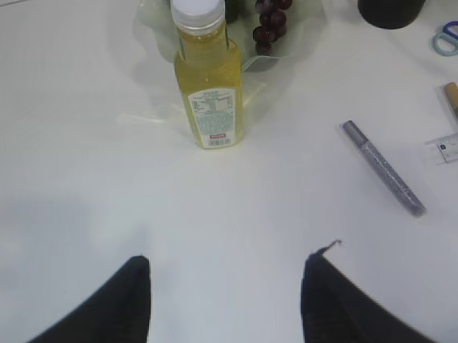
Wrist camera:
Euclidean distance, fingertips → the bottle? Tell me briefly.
roughly 0.246m
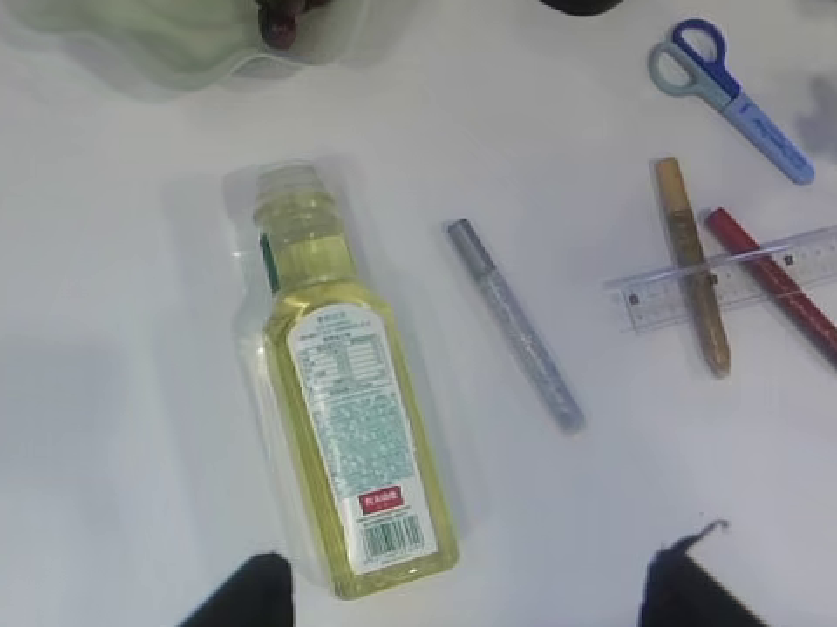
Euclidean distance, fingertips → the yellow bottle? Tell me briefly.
roughly 0.258m
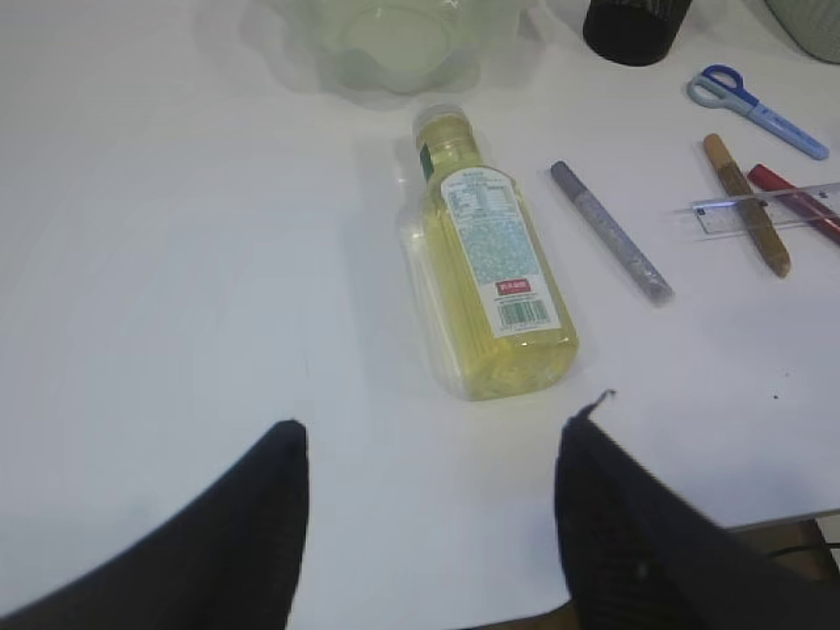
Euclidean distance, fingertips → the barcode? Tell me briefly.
roughly 0.225m
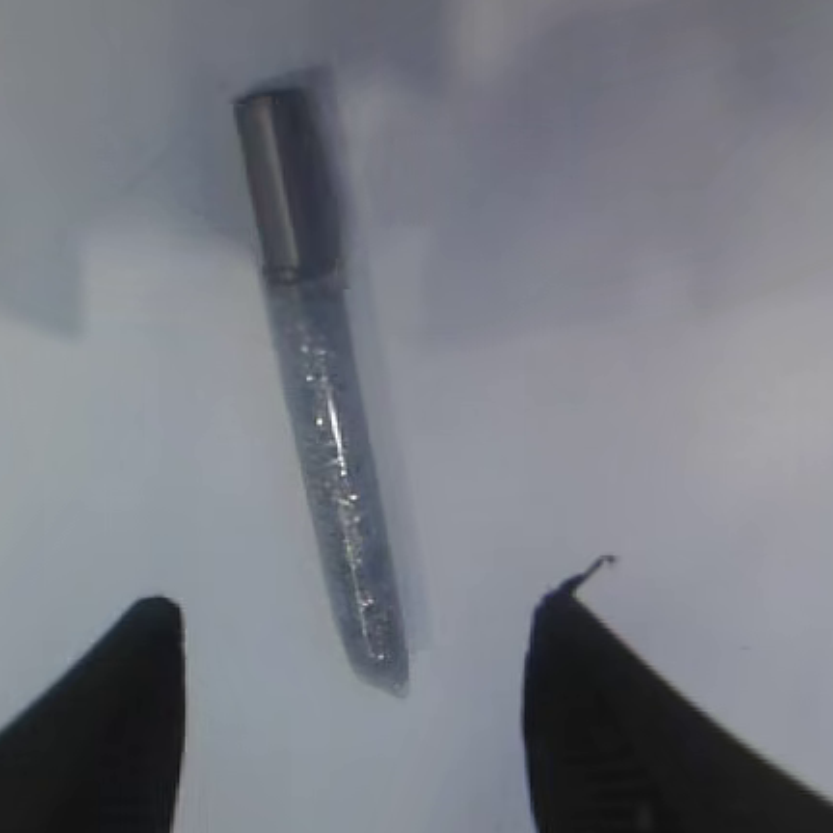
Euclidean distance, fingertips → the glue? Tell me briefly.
roughly 0.071m
